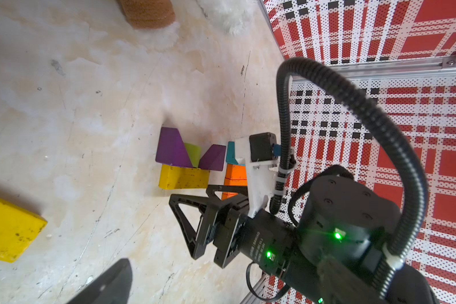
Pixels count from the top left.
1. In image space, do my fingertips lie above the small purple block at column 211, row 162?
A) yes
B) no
B
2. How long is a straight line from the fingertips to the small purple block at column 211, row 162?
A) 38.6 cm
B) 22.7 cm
B
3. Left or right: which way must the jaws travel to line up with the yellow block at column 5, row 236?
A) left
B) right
A
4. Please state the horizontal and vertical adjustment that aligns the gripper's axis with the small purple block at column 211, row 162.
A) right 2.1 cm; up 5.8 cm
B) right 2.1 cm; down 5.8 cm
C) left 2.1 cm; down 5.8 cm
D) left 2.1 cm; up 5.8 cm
C
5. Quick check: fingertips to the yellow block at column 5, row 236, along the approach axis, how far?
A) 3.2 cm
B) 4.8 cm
A
